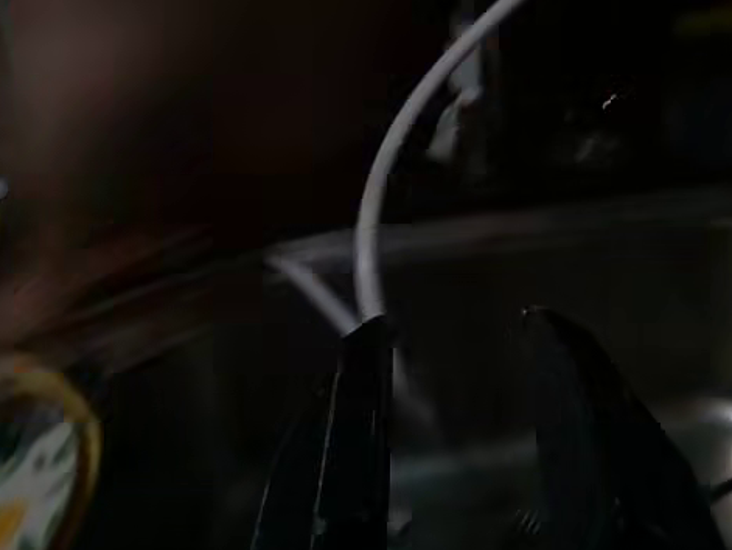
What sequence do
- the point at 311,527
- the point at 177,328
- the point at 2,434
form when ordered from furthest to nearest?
1. the point at 177,328
2. the point at 2,434
3. the point at 311,527

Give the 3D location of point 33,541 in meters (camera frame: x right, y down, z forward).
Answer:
(-0.095, 0.076, 0.191)

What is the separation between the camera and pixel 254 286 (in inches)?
18.31

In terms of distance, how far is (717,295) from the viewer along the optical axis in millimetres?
485

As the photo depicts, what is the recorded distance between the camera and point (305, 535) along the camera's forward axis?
0.065 metres

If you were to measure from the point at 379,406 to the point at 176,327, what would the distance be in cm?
37.9

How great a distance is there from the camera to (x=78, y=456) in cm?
21.1

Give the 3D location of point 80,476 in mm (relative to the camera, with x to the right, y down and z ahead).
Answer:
(-89, 63, 205)

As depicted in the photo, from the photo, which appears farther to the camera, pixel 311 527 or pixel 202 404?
pixel 202 404

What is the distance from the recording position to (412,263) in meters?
0.473

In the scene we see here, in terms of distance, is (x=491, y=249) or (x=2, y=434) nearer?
(x=2, y=434)

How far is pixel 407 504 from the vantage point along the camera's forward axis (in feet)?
1.671

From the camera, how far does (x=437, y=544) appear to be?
0.482m

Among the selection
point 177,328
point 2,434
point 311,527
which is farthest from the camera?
point 177,328

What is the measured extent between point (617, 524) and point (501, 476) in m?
0.482

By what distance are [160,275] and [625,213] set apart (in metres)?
0.359

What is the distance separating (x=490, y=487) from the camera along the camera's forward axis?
513 mm

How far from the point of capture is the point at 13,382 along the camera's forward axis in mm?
251

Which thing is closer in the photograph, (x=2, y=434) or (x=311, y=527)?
(x=311, y=527)

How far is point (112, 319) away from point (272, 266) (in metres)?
0.115

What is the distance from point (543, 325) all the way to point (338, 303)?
367mm

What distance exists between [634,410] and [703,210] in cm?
47.3

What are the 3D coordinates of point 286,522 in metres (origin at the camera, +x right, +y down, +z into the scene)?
(-0.008, 0.026, 0.067)
